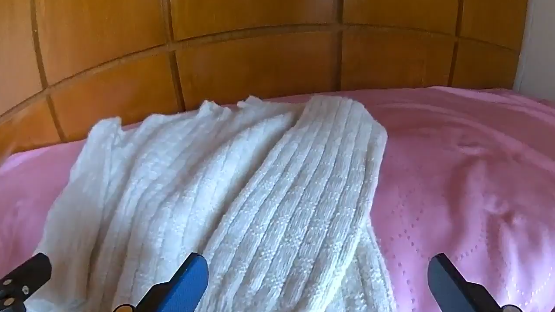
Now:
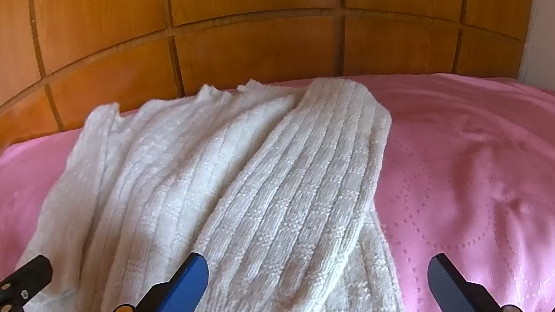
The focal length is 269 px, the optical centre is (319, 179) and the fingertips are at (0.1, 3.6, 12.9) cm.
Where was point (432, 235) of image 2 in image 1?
[425, 248]
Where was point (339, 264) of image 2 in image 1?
[337, 277]
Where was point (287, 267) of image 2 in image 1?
[288, 280]
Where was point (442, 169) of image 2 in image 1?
[437, 183]
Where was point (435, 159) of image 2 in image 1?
[430, 174]
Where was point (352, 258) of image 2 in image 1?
[349, 271]
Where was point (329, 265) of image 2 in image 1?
[327, 278]
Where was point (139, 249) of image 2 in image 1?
[146, 262]
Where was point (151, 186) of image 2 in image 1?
[156, 202]
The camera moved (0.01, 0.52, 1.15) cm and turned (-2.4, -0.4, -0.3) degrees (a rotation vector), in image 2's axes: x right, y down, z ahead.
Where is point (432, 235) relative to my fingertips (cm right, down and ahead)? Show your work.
Same point in image 1: (425, 248)
Lens distortion: small
Without the rotation = (425, 248) rotated by (2.4, 0.4, 0.3) degrees = (426, 237)
Disparity in x = 426 - 432 = -6 px, too small to triangulate
Depth ~ 21.6 cm
Right of the camera ~ 9.8 cm
Down from the camera ~ 4.9 cm
Offset = (right, down, depth) - fingertips = (9.8, 4.9, 21.6) - (0.1, 3.6, 12.9) = (9.7, 1.3, 8.7) cm
If I closed now, would that point be between the fingertips? no
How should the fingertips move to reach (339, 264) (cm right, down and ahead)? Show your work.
Same point in image 1: (337, 277)
Lens distortion: small
Without the rotation = (337, 277) rotated by (2.4, 0.4, 0.3) degrees = (338, 265)
Disparity in x = 338 - 339 = -1 px, too small to triangulate
Depth ~ 17.2 cm
Right of the camera ~ 1.3 cm
Down from the camera ~ 5.7 cm
Offset = (right, down, depth) - fingertips = (1.3, 5.7, 17.2) - (0.1, 3.6, 12.9) = (1.2, 2.1, 4.3) cm
If I closed now, would that point be between the fingertips? no
